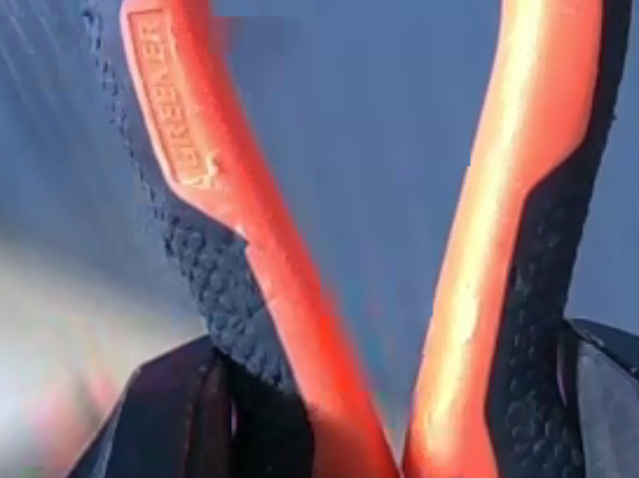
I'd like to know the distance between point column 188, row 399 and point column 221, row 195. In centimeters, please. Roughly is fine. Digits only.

2

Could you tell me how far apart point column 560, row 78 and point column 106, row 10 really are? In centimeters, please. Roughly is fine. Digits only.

4

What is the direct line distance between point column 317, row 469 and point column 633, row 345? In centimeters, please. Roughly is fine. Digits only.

3

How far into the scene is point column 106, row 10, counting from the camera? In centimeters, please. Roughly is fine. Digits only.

9

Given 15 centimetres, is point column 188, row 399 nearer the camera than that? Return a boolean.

true

